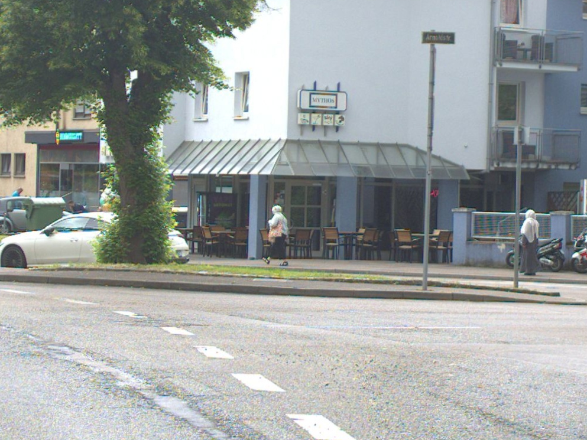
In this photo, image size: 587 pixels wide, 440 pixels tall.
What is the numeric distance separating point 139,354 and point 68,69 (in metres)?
18.9

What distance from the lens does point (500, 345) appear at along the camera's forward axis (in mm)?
21880

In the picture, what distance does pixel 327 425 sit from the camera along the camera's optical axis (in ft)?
43.6

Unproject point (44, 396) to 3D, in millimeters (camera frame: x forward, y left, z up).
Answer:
(14653, 1802, -1274)

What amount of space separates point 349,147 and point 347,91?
160 centimetres

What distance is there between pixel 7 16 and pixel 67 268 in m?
4.96

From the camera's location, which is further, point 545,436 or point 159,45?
point 159,45

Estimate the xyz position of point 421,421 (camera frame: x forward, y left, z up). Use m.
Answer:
(13.78, -0.87, -1.36)

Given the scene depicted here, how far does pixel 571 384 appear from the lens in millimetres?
17251

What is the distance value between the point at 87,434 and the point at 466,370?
6.52m

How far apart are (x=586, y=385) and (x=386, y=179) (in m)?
42.9

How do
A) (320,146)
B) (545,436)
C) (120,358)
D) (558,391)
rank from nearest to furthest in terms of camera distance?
1. (545,436)
2. (558,391)
3. (120,358)
4. (320,146)

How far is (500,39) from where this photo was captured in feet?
192

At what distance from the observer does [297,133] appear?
187 feet

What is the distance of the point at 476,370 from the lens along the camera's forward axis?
1818cm

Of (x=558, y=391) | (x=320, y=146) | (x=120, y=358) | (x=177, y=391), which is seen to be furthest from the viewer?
(x=320, y=146)

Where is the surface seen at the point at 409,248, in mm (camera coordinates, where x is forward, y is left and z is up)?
(60438, -3452, -851)

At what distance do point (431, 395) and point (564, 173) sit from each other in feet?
149

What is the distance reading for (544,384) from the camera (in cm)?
1719

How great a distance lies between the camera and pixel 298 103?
56866 mm

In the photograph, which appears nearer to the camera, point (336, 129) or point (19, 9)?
point (19, 9)

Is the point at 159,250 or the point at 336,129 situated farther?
the point at 336,129

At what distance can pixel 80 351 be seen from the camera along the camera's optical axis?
741 inches
